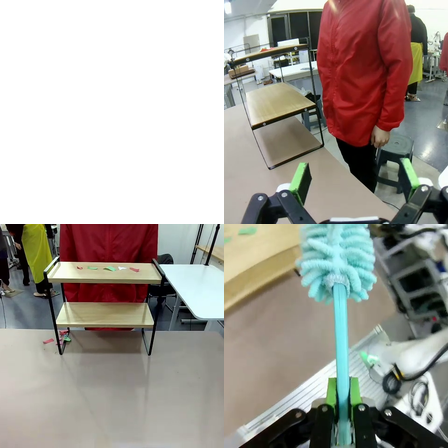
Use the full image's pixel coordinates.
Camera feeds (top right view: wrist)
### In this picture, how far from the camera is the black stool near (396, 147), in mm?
1186 mm

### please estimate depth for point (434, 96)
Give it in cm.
297.4 cm

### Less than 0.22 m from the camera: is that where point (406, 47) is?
Nope

